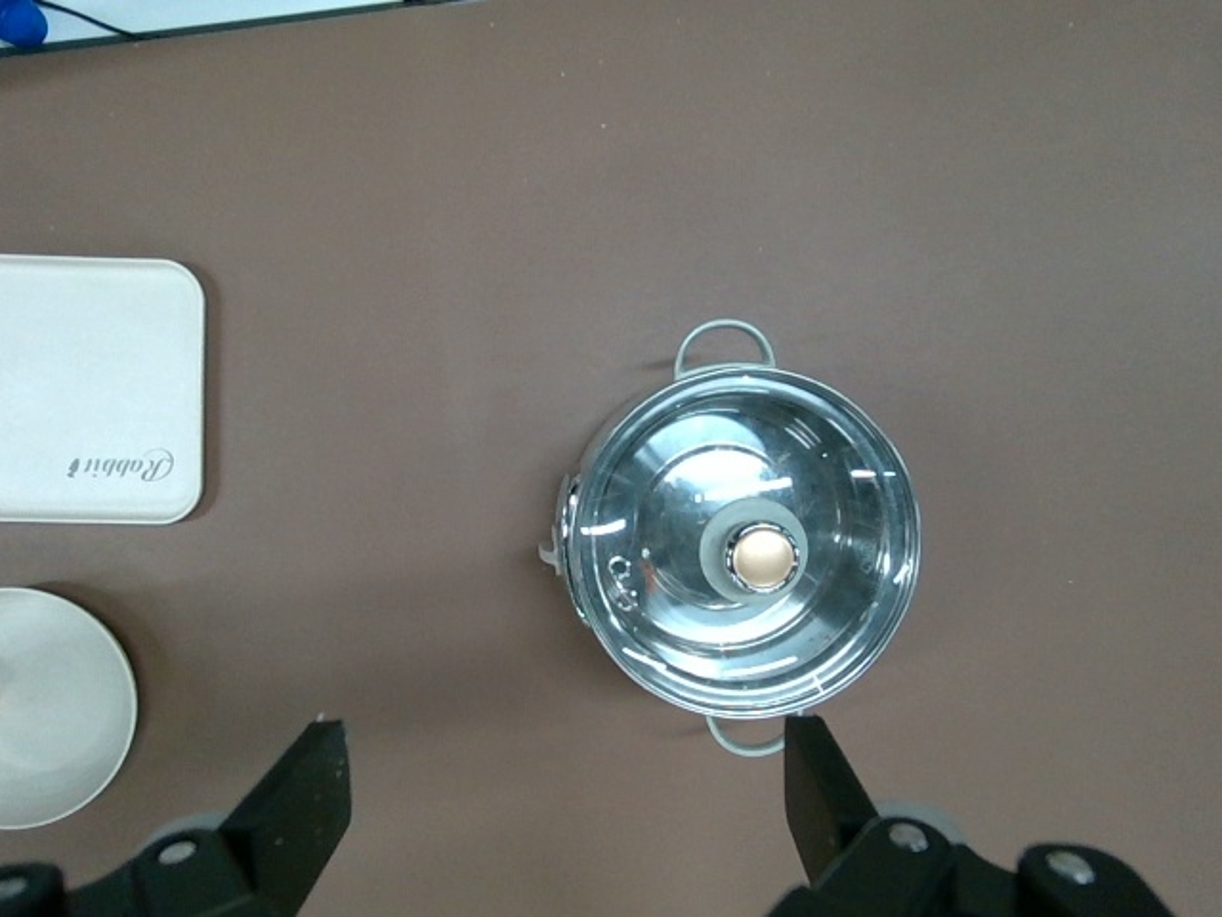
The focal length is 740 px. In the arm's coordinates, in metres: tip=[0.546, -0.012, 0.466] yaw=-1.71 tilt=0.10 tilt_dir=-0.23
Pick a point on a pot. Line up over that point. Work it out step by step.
Pot: pixel (736, 545)
Where the gripper would land: (591, 540)
Offset right in the image: about 0.090 m
Offset up in the image: about 0.004 m
Image right, in the arm's axes = (cos(yaw), sin(yaw)) = (cos(-1.71), sin(-1.71)) = (-0.139, -0.990)
Image up, in the arm's axes = (-sin(yaw), cos(yaw)) = (0.990, -0.139)
Move = offset right * image right + offset up * image up = 0.090 * (-0.139, -0.990) + 0.004 * (0.990, -0.139) = (-0.009, -0.090) m
Goal = tip + move = (0.546, -0.012) + (-0.009, -0.090) = (0.537, -0.102) m
Length of the move = sqrt((-0.009)^2 + (-0.090)^2) = 0.090 m
Lined up before the move (within 0.02 m)? 0.090 >= 0.02, so no
